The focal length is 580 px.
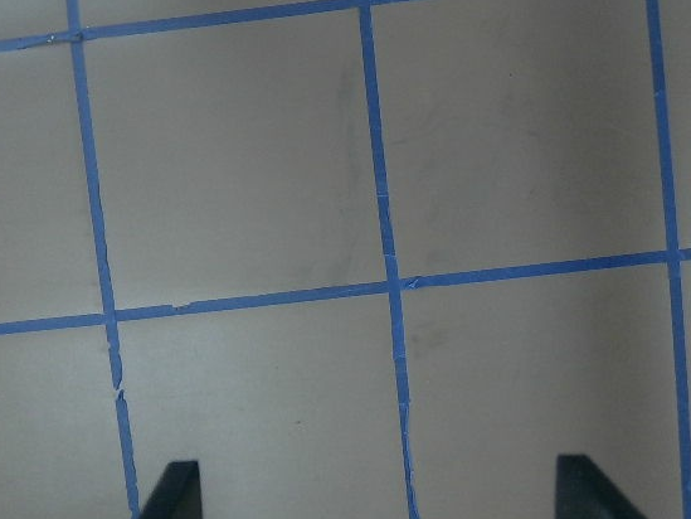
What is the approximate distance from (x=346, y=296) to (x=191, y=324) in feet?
0.440

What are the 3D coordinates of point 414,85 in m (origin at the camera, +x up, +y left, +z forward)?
(0.144, -0.057, 0.485)

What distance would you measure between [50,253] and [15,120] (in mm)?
115

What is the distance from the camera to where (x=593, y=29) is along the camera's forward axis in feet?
1.585

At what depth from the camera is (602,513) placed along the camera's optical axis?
0.122 meters

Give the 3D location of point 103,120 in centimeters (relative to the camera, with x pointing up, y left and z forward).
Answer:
(11.6, 20.2, 48.4)

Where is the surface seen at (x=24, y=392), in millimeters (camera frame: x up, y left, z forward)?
(-115, 278, 497)

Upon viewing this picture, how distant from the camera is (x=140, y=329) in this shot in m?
0.495

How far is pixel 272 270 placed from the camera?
493mm

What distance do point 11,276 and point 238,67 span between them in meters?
0.262

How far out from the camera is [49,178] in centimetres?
48.6

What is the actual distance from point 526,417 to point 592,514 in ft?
1.308

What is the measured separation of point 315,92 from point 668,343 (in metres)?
0.365

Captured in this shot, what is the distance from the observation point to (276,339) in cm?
49.7

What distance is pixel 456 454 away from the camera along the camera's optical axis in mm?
505

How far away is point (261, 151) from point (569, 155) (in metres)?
0.256

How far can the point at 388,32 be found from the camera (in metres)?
0.482

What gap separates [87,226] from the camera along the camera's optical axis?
0.489 m
